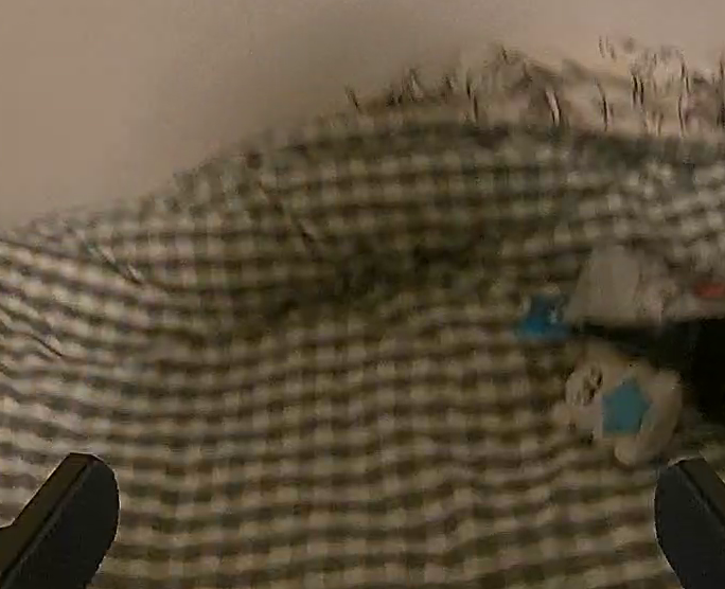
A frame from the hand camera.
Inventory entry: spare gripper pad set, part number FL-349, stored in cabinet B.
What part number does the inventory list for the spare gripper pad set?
The spare gripper pad set is listed as part number FL-349.
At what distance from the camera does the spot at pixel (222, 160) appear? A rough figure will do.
36 cm
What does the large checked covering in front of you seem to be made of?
It seems to be made of woven fabric.
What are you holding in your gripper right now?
I'm not holding anything; my gripper is open and empty.
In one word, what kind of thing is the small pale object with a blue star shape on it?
Toy
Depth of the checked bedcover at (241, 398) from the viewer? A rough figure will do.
33 cm
